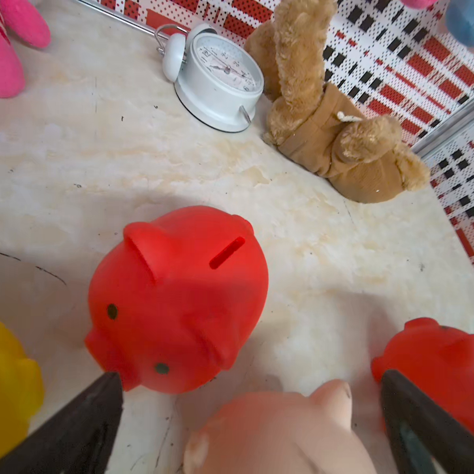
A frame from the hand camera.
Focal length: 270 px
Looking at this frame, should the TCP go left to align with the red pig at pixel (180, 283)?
yes
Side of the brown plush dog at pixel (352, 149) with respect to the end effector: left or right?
Pretty sure it's right.
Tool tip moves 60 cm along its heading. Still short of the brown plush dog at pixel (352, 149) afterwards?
no
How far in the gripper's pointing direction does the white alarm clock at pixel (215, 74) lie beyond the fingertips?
31.0 cm more.
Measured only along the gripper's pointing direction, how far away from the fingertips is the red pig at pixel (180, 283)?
Roughly 4.5 cm ahead of the tips.
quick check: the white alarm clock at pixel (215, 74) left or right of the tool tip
The white alarm clock at pixel (215, 74)? left.
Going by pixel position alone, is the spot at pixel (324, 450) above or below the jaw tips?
The spot at pixel (324, 450) appears below the jaw tips in the camera image.
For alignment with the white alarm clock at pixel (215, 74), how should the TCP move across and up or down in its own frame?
It's 4.1 cm to the left and 10.4 cm up in the gripper's frame.
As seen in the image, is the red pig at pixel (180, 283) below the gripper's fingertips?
No.
